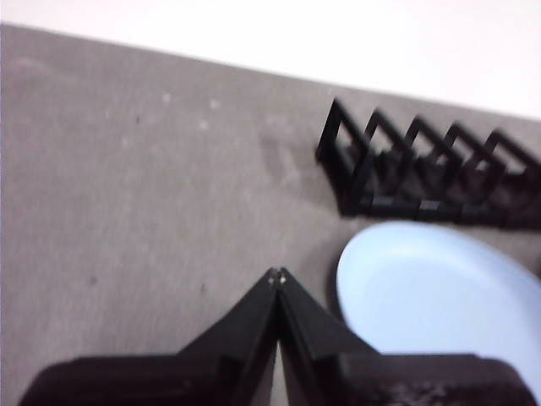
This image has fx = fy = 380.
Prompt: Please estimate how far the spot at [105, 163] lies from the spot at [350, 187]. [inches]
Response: 9.2 in.

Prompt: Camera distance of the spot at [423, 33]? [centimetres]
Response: 72.7 cm.

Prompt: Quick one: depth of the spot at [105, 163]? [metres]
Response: 0.360 m.

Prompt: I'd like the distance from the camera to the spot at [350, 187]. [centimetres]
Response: 37.7 cm.

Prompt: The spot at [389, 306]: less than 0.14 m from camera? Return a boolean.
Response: False

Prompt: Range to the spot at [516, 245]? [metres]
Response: 0.421 m.

